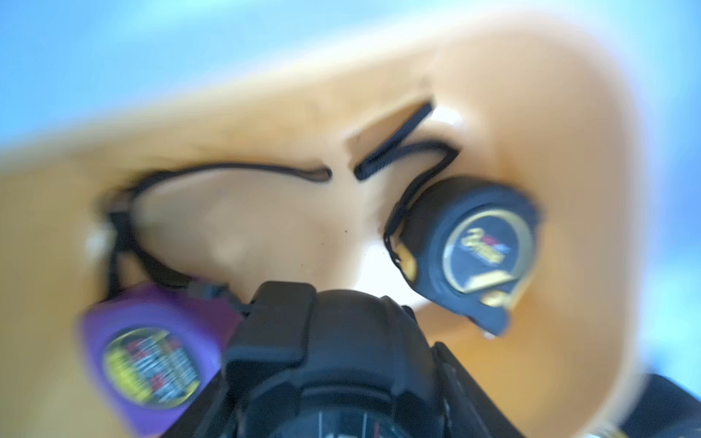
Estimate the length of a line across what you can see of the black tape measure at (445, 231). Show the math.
Real span ~ 5.7 cm
Edge pixels: (403, 276), (494, 182)
Span in pixels = sqrt((494 - 403)**2 + (276 - 182)**2) = 131 px
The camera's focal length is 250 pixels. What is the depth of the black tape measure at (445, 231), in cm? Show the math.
Distance from the camera = focal length * real span / span in pixels = 250 * 5.7 / 131 = 10.9 cm
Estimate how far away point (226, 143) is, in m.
0.126
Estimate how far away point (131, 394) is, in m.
0.116
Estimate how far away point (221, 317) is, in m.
0.117
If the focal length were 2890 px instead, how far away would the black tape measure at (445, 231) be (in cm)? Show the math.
Distance from the camera = focal length * real span / span in pixels = 2890 * 5.7 / 131 = 125.7 cm
